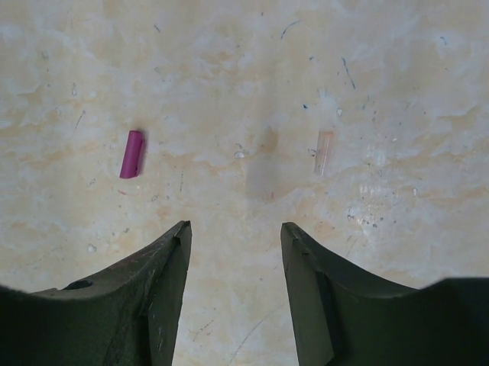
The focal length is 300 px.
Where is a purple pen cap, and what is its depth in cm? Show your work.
Location: (134, 148)
Endpoints: (129, 178), (139, 131)
Size in pixels = √((139 - 129)² + (178 - 131)²) = 48 px
Actual size ≈ 4.1 cm
Distance from the camera = focal length × actual size / size in pixels = 300 × 4.1 / 48 = 25.6 cm
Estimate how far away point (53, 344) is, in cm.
4.5
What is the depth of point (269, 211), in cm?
24.9
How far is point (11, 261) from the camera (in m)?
0.303
